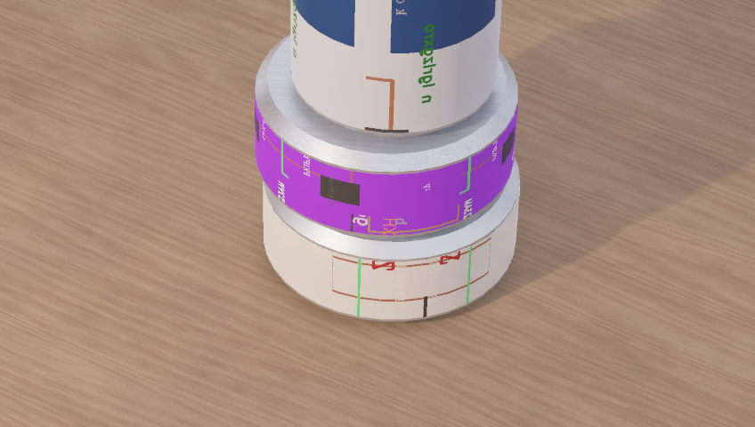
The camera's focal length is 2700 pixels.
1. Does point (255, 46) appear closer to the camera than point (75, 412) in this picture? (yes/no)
No
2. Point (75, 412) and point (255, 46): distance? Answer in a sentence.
The distance separating point (75, 412) and point (255, 46) is roughly 19.8 centimetres.
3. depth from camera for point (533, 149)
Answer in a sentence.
Relative to the camera, point (533, 149) sits at a depth of 95.4 centimetres.
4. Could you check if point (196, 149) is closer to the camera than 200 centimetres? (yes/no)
Yes
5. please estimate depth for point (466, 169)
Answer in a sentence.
The camera is separated from point (466, 169) by 85.0 centimetres.
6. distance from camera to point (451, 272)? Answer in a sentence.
Point (451, 272) appears at a camera distance of 87.1 centimetres.
